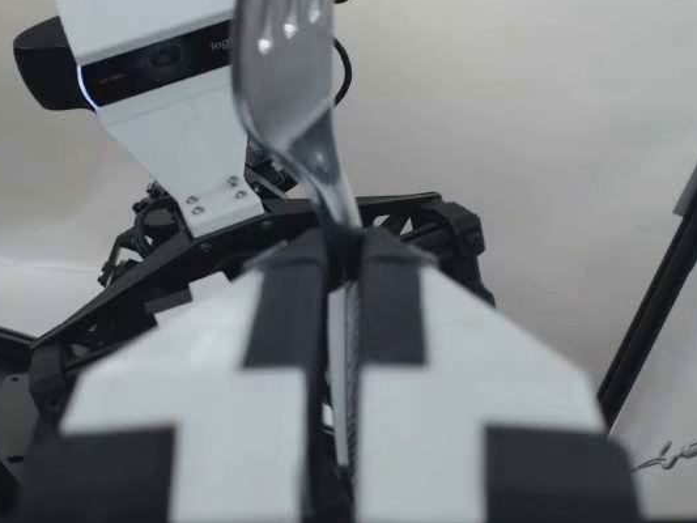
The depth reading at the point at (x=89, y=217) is seventy-seven centimetres.
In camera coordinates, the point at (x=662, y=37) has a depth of seventy-three centimetres.
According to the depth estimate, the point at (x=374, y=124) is seventy-five centimetres from the camera.
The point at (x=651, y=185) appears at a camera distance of seventy-eight centimetres.
